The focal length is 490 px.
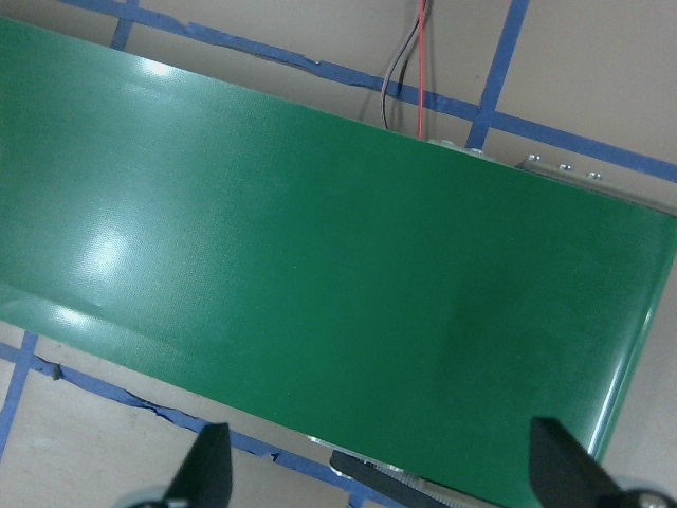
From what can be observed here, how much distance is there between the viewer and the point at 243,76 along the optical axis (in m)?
0.309

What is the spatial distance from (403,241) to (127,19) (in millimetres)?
239

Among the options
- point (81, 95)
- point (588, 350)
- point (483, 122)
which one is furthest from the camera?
point (483, 122)

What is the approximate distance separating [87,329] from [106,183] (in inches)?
2.92

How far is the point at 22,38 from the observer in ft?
0.818

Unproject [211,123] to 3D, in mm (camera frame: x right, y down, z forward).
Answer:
(-65, -64, 240)

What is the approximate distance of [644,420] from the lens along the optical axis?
286mm

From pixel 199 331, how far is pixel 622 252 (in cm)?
20.2

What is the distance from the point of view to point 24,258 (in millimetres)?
250

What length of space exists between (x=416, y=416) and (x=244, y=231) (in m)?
0.121

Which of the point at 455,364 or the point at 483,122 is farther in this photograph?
the point at 483,122

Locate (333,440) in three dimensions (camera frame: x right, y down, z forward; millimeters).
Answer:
(-4, 89, 232)

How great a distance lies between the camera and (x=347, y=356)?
0.234 meters

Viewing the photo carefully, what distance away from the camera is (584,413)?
0.225 metres

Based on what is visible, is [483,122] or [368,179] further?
[483,122]

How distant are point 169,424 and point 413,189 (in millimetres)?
221

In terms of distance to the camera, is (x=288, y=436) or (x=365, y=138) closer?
(x=365, y=138)

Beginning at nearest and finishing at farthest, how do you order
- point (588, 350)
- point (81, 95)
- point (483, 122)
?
point (588, 350)
point (81, 95)
point (483, 122)

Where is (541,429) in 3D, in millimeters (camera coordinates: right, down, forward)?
(56, 49, 137)

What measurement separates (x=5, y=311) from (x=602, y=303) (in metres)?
0.293

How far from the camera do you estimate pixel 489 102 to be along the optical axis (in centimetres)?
29.3

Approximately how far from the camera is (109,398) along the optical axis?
32.2cm

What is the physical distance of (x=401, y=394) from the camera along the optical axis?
0.231 meters
